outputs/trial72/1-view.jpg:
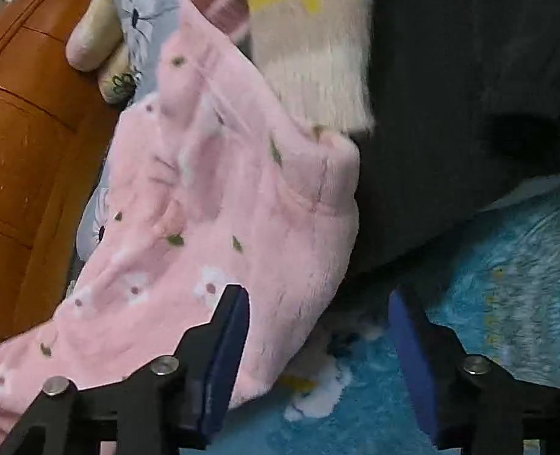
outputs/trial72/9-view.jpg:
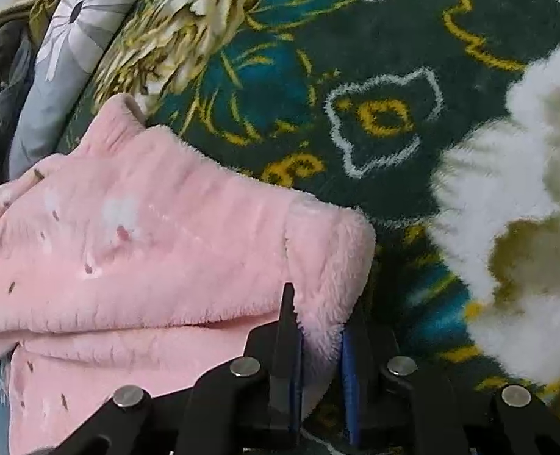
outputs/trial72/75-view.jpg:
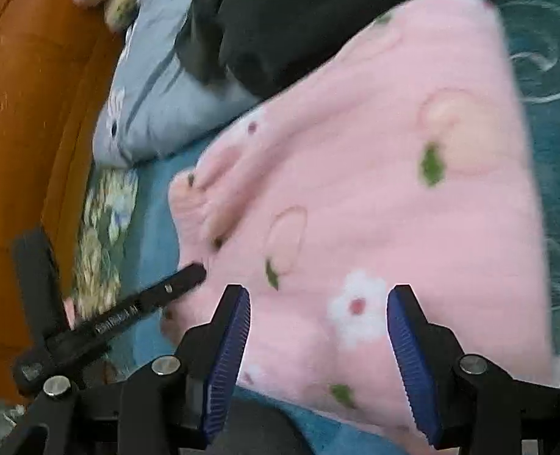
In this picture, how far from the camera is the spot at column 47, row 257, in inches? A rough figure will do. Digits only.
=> 10
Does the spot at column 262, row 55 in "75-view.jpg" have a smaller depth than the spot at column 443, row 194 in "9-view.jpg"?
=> No.
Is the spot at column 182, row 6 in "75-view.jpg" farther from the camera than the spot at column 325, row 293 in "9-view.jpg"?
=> Yes.
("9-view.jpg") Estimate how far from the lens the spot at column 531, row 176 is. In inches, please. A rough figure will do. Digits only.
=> 4
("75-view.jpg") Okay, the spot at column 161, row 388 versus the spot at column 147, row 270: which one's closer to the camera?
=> spot at column 161, row 388
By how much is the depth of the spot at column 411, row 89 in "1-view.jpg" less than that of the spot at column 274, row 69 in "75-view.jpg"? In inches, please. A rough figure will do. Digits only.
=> 4
